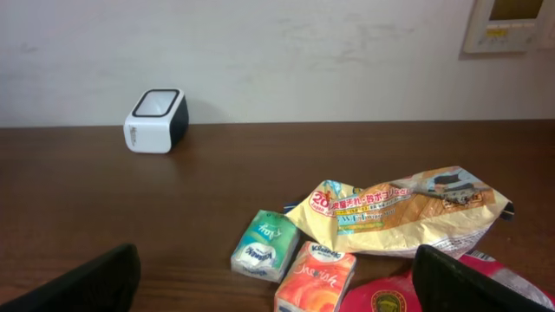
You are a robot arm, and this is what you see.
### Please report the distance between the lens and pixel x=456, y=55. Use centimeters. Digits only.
53.9

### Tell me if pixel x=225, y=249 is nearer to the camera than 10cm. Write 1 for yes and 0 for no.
0

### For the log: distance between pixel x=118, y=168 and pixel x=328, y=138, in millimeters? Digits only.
385

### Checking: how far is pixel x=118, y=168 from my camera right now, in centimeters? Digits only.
48.2

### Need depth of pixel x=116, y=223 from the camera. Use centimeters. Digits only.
36.2

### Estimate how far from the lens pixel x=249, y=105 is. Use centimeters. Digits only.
61.6

